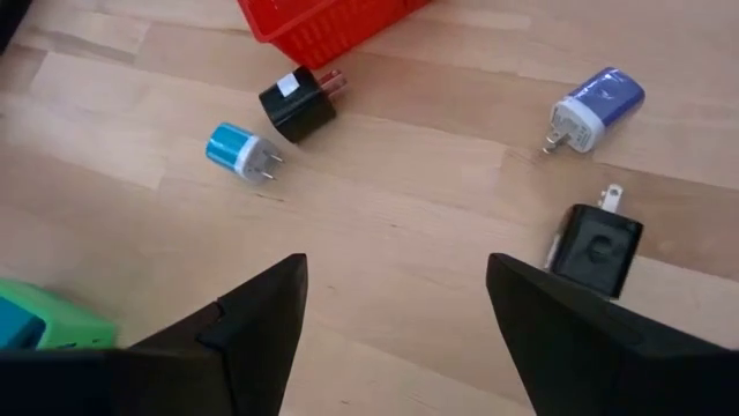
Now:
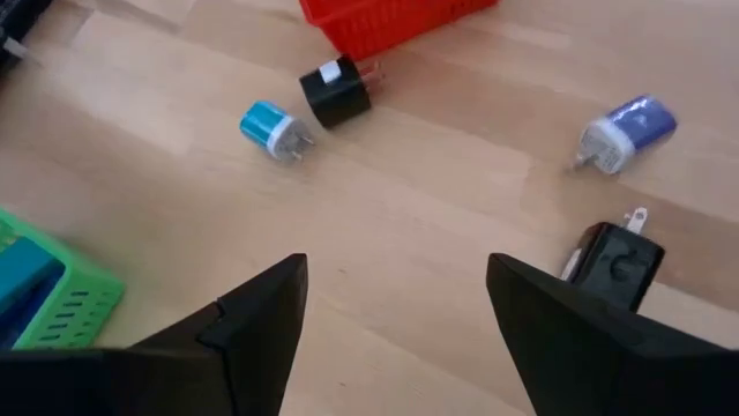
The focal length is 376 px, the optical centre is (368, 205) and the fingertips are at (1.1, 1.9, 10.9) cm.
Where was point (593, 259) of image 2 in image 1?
[570, 245]
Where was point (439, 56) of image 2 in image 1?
[398, 53]
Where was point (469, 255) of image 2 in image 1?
[455, 255]
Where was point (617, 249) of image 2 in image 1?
[592, 230]
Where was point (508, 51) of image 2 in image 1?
[468, 39]
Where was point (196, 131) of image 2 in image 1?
[166, 162]
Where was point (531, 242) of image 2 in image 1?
[512, 232]
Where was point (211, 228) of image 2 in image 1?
[193, 259]
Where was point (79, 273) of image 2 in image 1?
[62, 326]
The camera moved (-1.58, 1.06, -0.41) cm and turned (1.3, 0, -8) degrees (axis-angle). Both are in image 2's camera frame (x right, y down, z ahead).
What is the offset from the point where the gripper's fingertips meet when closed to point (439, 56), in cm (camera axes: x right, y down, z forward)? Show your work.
Same point in image 1: (398, 53)
Lens distortion: small
Without the rotation = (398, 53) rotated by (-1.3, 0, 8) degrees = (418, 68)
Shift in x = 418 − 439 = -21 px
Pixels from centre = 418 − 368 = 50 px
Depth = (focal length × move right − pixels from centre × move ahead) / shift = (376 × (-1.58) − 50 × (-0.41)) / (-21) = (-594.08 − (-20.5)) / (-21) = -573.58 / (-21) = 27.3 cm
Right of the camera = (x − centre x) × depth / focal length = (439 − 368) × 27.3 / 376 = 5.2 cm
Down from the camera = (y − centre y) × depth / focal length = (56 − 205) × 27.3 / 376 = -10.8 cm
From the fingertips = (right, down, depth) − fingertips = (5.2, -10.8, 27.3) − (1.1, 1.9, 10.9) = (4.1, -12.7, 16.4) cm
Would the fingertips close on that exact spot? no
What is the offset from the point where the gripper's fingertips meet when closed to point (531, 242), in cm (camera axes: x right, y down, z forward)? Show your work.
Same point in image 1: (512, 232)
Lens distortion: small
Without the rotation = (512, 232) rotated by (-1.3, 0, 8) degrees = (507, 260)
Shift in x = 507 − 531 = -24 px
Pixels from centre = 507 − 368 = 139 px
Depth = (focal length × move right − pixels from centre × move ahead) / shift = (376 × (-1.58) − 139 × (-0.41)) / (-24) = (-594.08 − (-56.99)) / (-24) = -537.09 / (-24) = 22.4 cm
Right of the camera = (x − centre x) × depth / focal length = (531 − 368) × 22.4 / 376 = 9.7 cm
Down from the camera = (y − centre y) × depth / focal length = (242 − 205) × 22.4 / 376 = 2.2 cm
From the fingertips = (right, down, depth) − fingertips = (9.7, 2.2, 22.4) − (1.1, 1.9, 10.9) = (8.6, 0.3, 11.5) cm
Would the fingertips close on that exact spot? no
